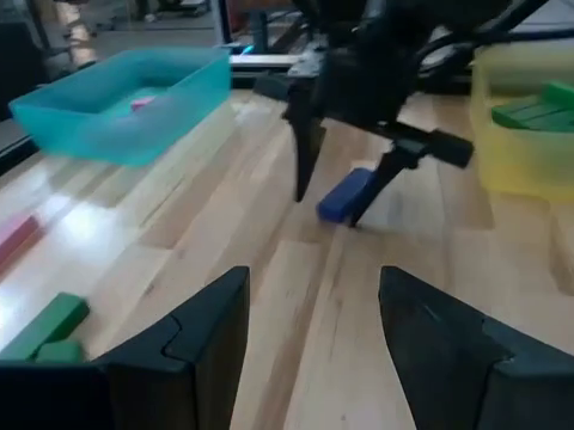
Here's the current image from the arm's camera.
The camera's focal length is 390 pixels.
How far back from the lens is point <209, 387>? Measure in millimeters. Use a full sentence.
The picture puts point <209, 387> at a depth of 66 millimeters.
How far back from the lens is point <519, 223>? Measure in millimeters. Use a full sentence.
The picture puts point <519, 223> at a depth of 330 millimeters.
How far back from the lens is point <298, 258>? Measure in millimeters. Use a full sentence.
The picture puts point <298, 258> at a depth of 316 millimeters.
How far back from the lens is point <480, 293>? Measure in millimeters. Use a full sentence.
The picture puts point <480, 293> at a depth of 274 millimeters.
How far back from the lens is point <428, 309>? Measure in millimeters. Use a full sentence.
The picture puts point <428, 309> at a depth of 79 millimeters.
